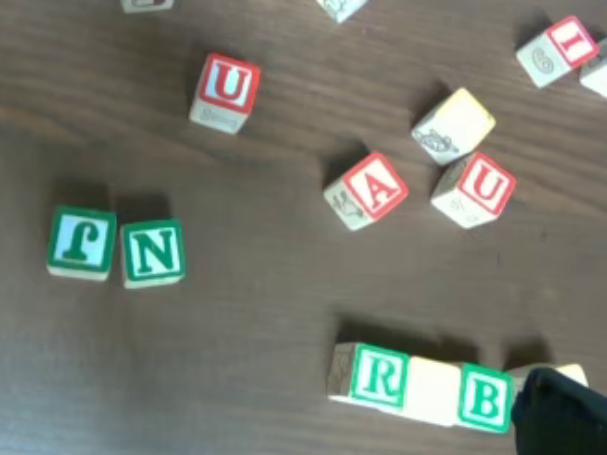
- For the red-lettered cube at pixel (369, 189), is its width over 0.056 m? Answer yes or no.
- No.
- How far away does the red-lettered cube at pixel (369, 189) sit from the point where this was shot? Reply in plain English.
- The red-lettered cube at pixel (369, 189) sits 0.331 m from the camera.
